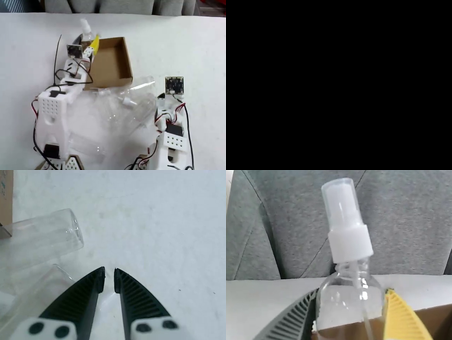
Distance between the surface at (411, 274) and the surface at (311, 239) please
[cm]
Answer: 19.4 cm.
Distance between the surface at (404, 170) and the surface at (289, 208) please
[cm]
Answer: 17.1 cm.
Distance between the surface at (270, 289) and the surface at (229, 330) please
[cm]
Answer: 7.8 cm.
Taking 50 cm as the threshold, is the surface at (404, 170) beyond it from the camera?
Answer: No.
Distance of the surface at (325, 237) from camera < 42 cm?
Answer: Yes.
How far back from the lens is the surface at (411, 274) (cm)?
Answer: 32.4 cm.
What's the camera's distance to the surface at (311, 239) (cm)?
Answer: 28.1 cm.
Please report the distance between the lens and the surface at (270, 289). [cm]
Answer: 24.9 cm.
